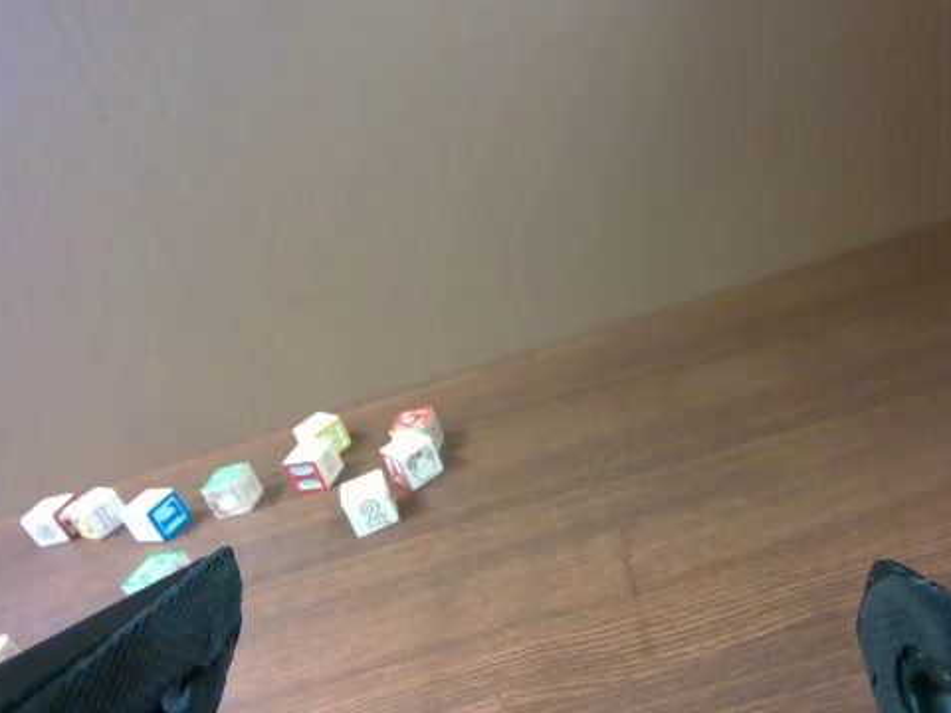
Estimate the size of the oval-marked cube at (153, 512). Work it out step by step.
True size ~ 4.1 cm
Edge pixels: (141, 496), (172, 537)
Size in the image = sqrt((172 - 141)**2 + (537 - 496)**2) = 51 px
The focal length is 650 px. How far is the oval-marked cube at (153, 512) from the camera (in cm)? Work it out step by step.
Depth = focal length * true size / size in the image = 650 * 4.1 / 51 = 52.3 cm
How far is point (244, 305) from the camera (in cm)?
57.8
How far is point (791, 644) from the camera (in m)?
0.28
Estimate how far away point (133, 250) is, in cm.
54.3
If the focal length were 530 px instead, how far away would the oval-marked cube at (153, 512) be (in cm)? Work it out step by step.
Depth = focal length * true size / size in the image = 530 * 4.1 / 51 = 42.6 cm
